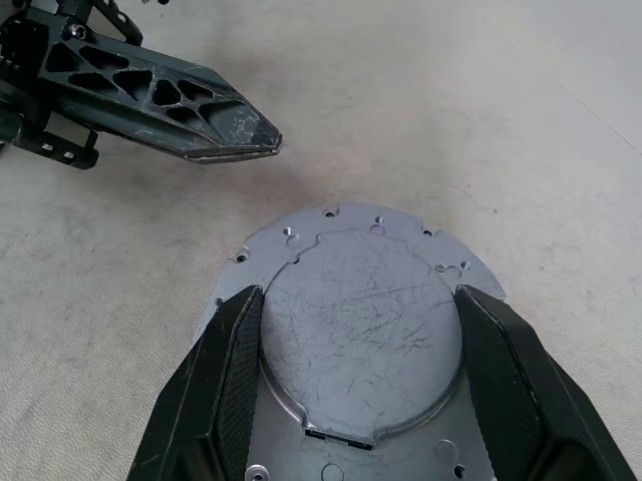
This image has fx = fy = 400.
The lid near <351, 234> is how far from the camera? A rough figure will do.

roughly 12cm

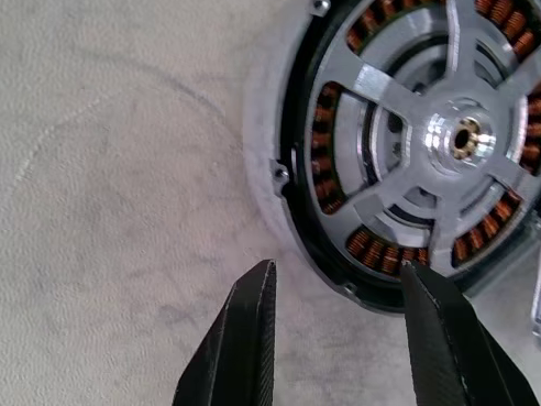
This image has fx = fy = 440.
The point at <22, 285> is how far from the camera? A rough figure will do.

roughly 12cm

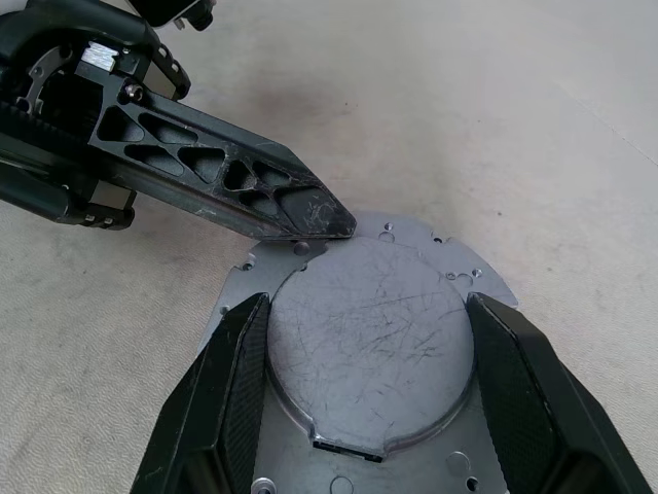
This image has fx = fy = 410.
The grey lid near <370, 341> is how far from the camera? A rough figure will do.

roughly 10cm

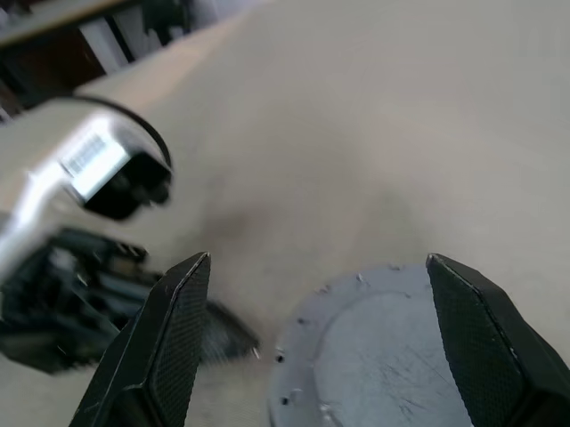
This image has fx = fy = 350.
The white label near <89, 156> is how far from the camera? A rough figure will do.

roughly 17cm

